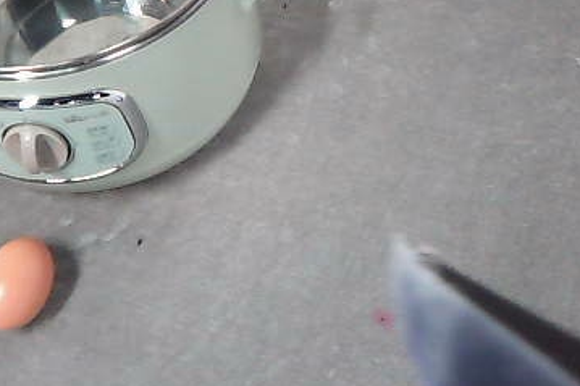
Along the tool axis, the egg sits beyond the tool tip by ten inches.
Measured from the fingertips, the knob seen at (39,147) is twelve inches away.
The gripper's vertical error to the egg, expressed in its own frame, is seven inches down.
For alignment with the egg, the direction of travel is left.
